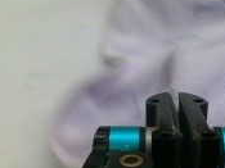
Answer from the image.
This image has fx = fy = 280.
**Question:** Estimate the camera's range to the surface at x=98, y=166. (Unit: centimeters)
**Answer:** 7.8

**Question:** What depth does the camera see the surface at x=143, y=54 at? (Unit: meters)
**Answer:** 0.185

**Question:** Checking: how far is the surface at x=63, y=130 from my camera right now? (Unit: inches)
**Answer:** 5.9

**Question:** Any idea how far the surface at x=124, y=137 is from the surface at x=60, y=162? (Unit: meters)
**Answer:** 0.065

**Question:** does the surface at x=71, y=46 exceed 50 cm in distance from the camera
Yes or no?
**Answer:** no

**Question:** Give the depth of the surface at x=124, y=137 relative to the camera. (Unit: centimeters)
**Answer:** 8.4

